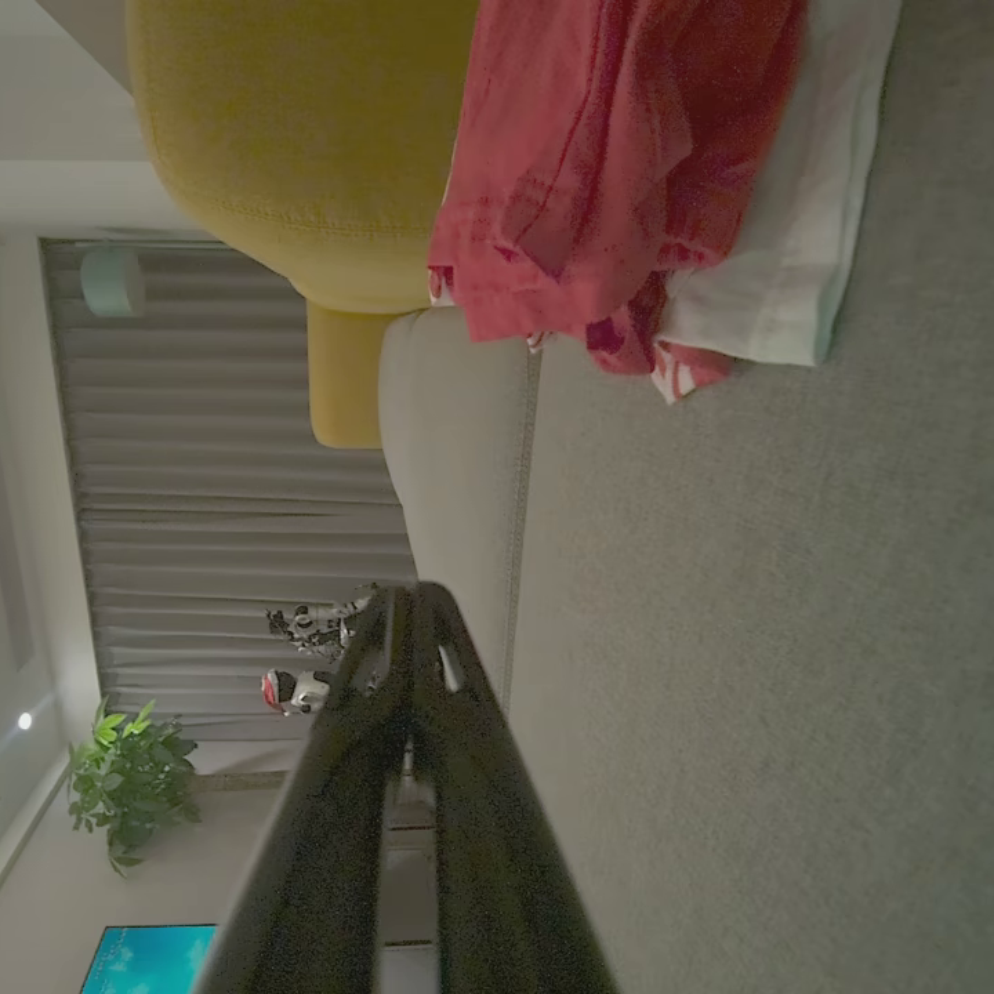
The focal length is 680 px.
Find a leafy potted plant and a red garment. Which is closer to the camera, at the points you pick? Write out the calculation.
Leafy potted plant: at (130, 777), depth: about 343.7 cm
Red garment: at (627, 91), depth: about 14.3 cm
Depths: 14.3 < 343.7
Closer to the camera: red garment
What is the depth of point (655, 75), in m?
0.142
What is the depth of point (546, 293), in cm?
19.1
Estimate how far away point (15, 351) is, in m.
3.564
